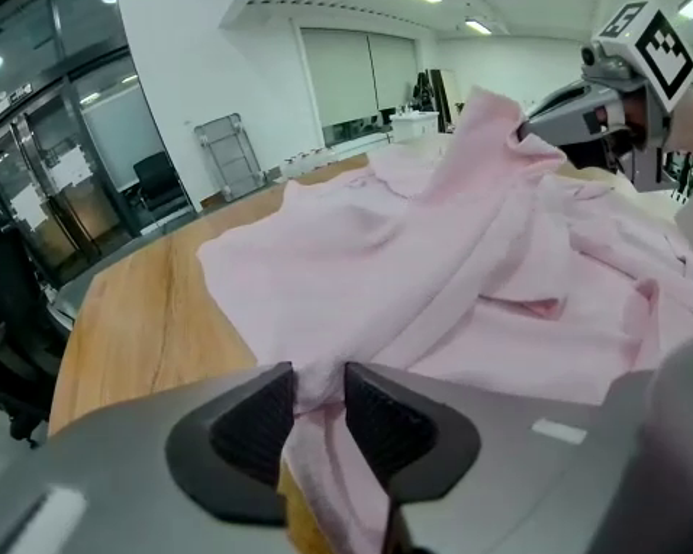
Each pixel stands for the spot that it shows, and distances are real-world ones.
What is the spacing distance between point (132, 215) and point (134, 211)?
0.07m

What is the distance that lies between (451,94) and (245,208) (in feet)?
22.09

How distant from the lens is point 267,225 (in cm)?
24.9

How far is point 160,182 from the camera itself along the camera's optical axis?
6.805 feet

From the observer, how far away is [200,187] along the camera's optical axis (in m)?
2.43

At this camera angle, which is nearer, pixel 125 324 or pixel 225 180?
pixel 125 324

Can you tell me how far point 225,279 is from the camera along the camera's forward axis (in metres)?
0.18

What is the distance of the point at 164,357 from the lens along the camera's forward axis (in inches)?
5.48

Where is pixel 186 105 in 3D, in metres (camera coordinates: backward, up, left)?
(-1.800, 2.145, 1.941)

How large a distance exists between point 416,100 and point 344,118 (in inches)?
86.27

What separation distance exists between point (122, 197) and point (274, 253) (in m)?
3.58

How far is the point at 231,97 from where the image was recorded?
210.6 centimetres

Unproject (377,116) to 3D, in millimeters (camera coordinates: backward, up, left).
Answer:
(-4018, 3403, -762)

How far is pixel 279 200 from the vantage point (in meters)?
0.35

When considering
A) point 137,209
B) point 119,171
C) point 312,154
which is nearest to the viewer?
point 119,171

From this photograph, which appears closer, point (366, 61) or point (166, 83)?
point (166, 83)

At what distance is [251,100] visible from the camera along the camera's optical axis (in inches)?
90.40
